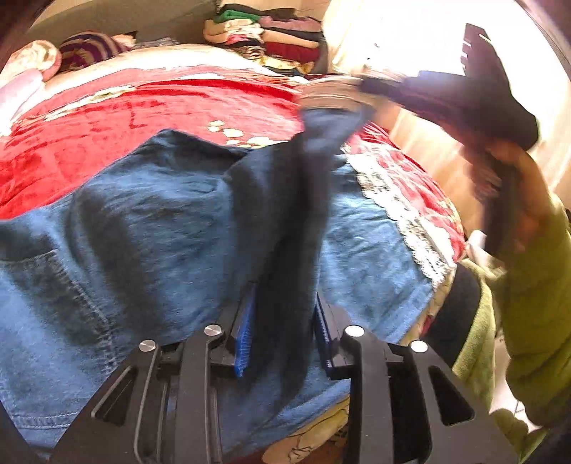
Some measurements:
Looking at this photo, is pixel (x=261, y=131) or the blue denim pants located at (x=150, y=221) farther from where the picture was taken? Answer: That would be pixel (x=261, y=131).
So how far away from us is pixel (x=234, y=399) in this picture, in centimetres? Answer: Maybe 8.7 centimetres.
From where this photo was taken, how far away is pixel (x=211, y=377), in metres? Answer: I'd estimate 0.055 metres.
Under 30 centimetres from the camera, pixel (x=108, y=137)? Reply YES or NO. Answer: YES.
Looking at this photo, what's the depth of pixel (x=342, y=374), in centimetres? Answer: I'd estimate 6.4 centimetres.
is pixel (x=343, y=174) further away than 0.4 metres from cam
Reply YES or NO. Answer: NO.
